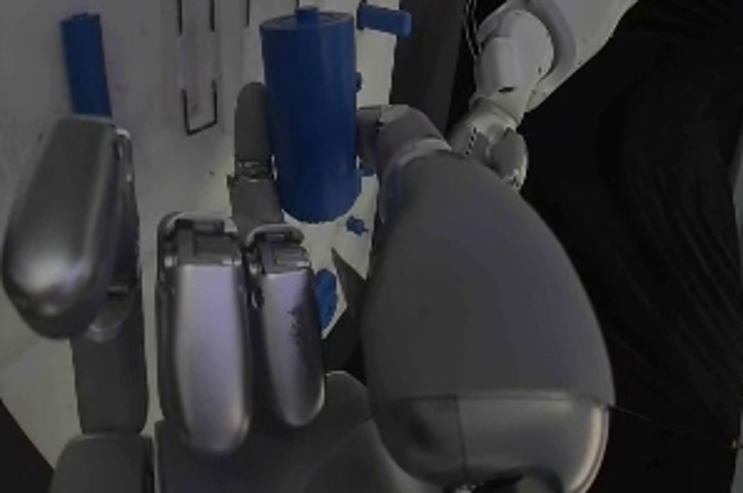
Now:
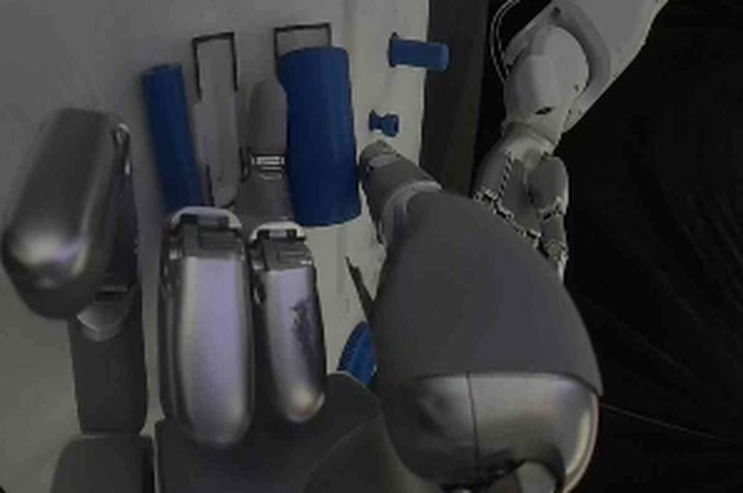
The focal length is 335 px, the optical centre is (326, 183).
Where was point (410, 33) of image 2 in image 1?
[380, 1]
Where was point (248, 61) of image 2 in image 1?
[224, 5]
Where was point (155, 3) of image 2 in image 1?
out of view
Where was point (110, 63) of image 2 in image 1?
[108, 0]
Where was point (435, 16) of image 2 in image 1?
out of view
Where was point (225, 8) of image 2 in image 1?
out of view
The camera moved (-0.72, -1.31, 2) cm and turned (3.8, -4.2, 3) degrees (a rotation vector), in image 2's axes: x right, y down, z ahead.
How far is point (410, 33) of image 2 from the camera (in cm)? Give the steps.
In image 1: (380, 1)
Lens distortion: too large to triangulate
Depth by eye ≈ 27.2 cm
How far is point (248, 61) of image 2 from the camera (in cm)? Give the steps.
In image 1: (224, 5)
Lens distortion: too large to triangulate
Depth by eye ≈ 12.8 cm
